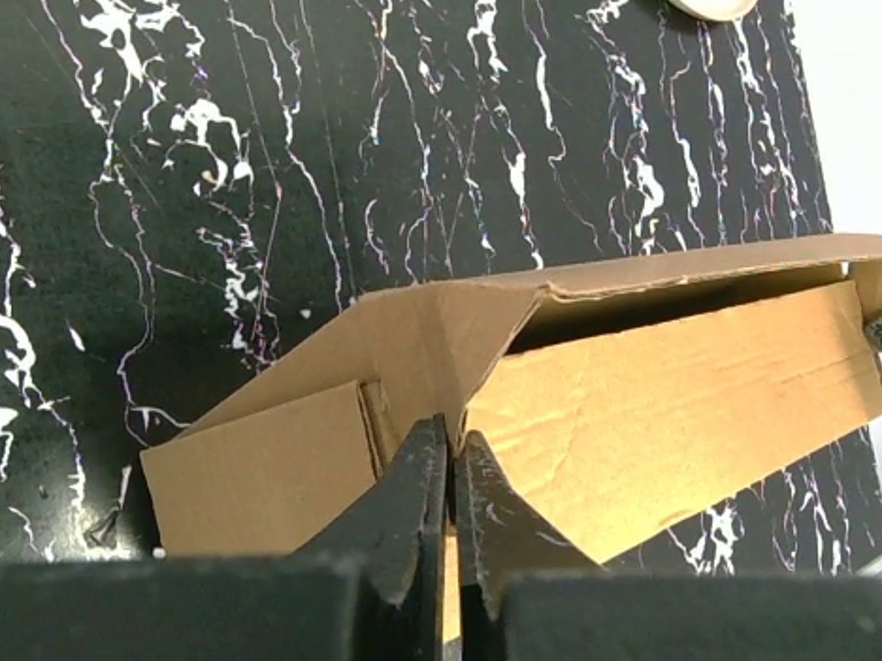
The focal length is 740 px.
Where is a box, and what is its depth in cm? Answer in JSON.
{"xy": [637, 386], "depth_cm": 20.0}
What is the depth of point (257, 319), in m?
0.343
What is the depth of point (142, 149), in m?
0.319
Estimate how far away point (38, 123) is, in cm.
29.6
